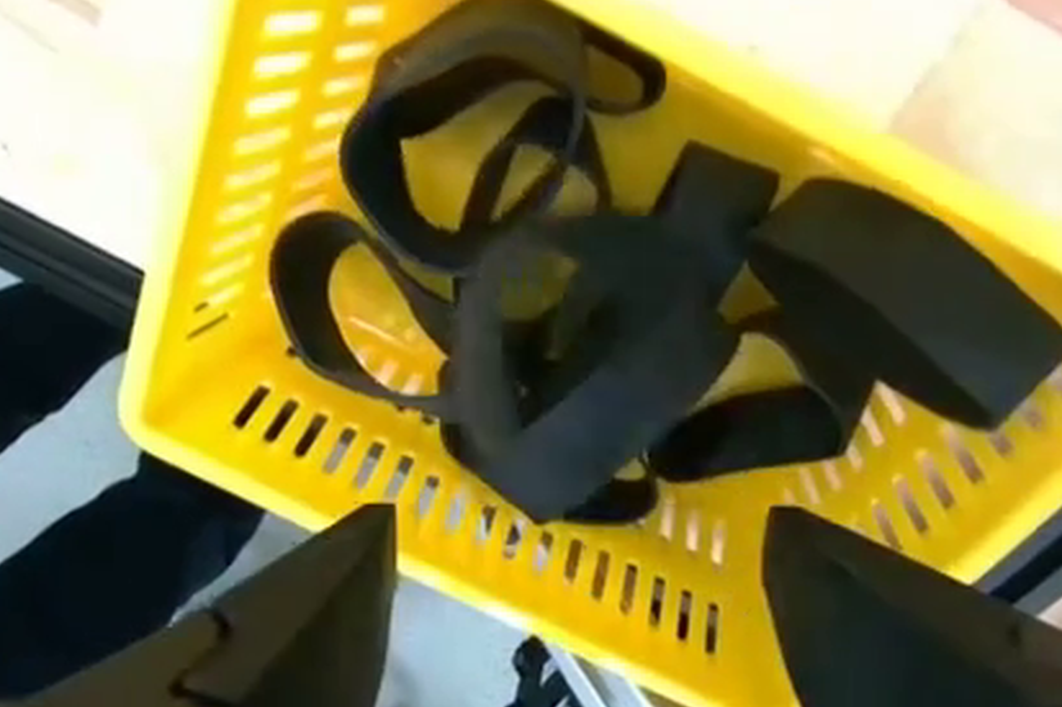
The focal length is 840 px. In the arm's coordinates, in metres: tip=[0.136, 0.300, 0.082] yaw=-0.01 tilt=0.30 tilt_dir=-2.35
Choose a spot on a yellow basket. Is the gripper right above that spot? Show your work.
Yellow basket: pixel (448, 559)
Spot straight below the gripper: (626, 317)
Error right in the image ≈ -0.030 m
Error up in the image ≈ -0.046 m
Image right, in the arm's axes = (cos(yaw), sin(yaw)) = (cos(-0.01), sin(-0.01)) = (1.000, -0.010)
Image up, in the arm's axes = (-sin(yaw), cos(yaw)) = (0.010, 1.000)
Move = error right × image right + error up × image up = -0.030 × (1.000, -0.010) + (-0.046) × (0.010, 1.000) = (-0.030, -0.046) m
Goal = tip + move = (0.136, 0.300) + (-0.030, -0.046) = (0.106, 0.254) m
Distance to move = √((-0.030)² + (-0.046)²) = 0.055 m
Lined up (within 0.02 m)? 0.055 ≥ 0.02, so no
